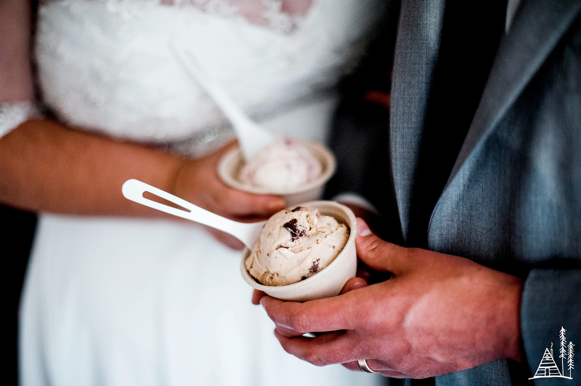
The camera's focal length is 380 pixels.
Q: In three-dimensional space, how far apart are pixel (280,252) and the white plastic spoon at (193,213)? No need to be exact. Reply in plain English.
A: That's roughly 6 centimeters.
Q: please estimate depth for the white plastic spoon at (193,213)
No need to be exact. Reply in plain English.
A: Estimated at 23 centimeters.
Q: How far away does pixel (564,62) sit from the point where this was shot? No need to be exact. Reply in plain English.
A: Depth: 19 centimeters.
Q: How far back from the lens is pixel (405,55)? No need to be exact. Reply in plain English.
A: About 23 centimeters from the camera.
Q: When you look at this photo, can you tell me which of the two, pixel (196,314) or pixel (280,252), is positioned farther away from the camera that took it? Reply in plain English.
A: Probably pixel (196,314).
